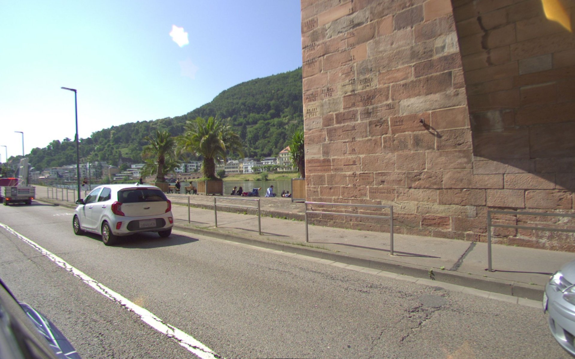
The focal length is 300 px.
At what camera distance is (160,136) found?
90.3 ft

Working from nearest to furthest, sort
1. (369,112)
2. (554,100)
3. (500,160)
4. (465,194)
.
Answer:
(554,100)
(500,160)
(465,194)
(369,112)

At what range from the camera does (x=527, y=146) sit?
547cm

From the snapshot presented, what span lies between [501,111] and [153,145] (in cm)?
2751

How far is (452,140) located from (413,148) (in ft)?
2.61

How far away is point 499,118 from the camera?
18.2 ft

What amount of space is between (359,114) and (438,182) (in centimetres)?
250

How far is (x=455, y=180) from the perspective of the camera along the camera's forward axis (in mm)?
6346

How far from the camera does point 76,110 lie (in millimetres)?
19502

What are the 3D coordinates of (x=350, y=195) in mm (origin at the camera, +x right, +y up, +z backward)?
(1791, -442, -7977)

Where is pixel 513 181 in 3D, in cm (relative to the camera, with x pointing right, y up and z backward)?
(441, -6, -571)

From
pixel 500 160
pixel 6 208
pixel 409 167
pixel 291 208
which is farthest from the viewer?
pixel 6 208

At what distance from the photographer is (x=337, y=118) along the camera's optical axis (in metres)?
8.18

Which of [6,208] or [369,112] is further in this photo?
[6,208]

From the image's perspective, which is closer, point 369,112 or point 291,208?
point 369,112

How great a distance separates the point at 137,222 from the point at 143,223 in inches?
4.9

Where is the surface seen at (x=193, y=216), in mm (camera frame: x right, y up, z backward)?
(-3736, -1528, -12456)

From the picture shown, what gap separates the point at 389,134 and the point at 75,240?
8.78 meters

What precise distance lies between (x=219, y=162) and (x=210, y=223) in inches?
664

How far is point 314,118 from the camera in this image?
866cm

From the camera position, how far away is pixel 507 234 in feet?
18.9

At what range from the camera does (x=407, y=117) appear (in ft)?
22.9

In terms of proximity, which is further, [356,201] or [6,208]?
[6,208]
